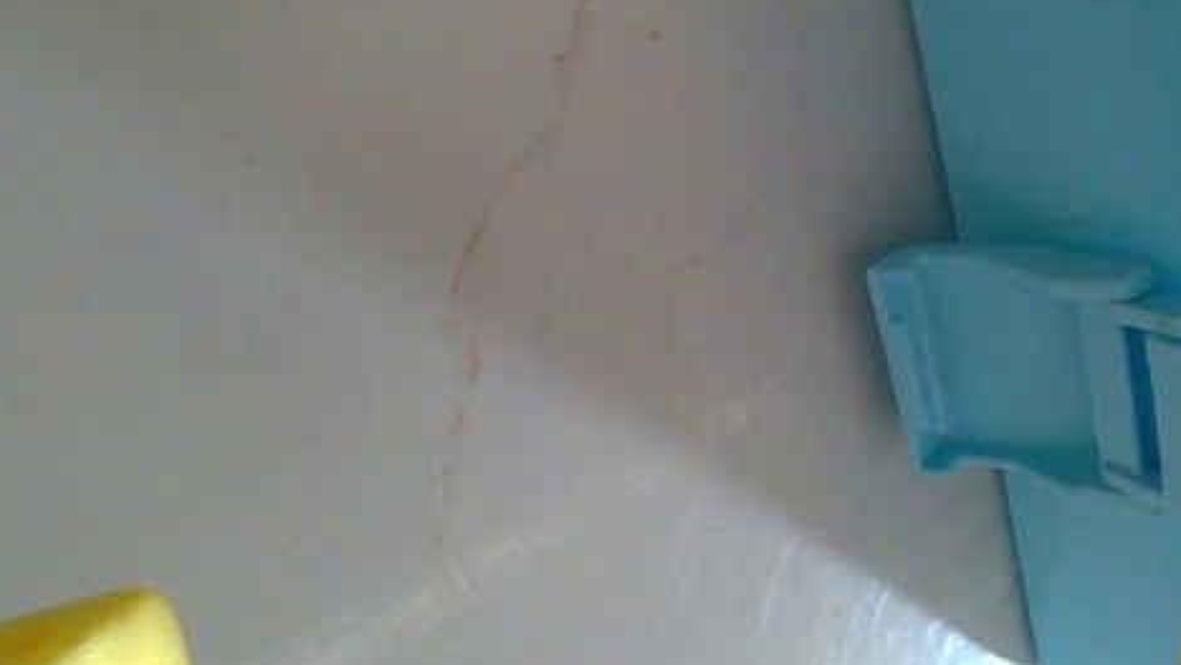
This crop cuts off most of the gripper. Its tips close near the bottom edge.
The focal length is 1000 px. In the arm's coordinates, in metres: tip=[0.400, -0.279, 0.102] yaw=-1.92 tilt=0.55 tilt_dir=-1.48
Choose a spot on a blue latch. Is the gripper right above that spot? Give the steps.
Blue latch: pixel (1045, 375)
Spot straight below the gripper: (444, 395)
Error right in the image ≈ 0.098 m
Error up in the image ≈ -0.003 m
Image right, in the arm's axes = (cos(yaw), sin(yaw)) = (cos(-1.92), sin(-1.92)) = (-0.342, -0.940)
Image up, in the arm's axes = (-sin(yaw), cos(yaw)) = (0.940, -0.342)
Move = error right · image right + error up · image up = 0.098 · (-0.342, -0.940) + (-0.003) · (0.940, -0.342) = (-0.036, -0.091) m
New position = tip + move = (0.400, -0.279) + (-0.036, -0.091) = (0.364, -0.370) m
Distance to move = √((-0.036)² + (-0.091)²) = 0.098 m
Lined up (within 0.02 m)? 0.098 ≥ 0.02, so no
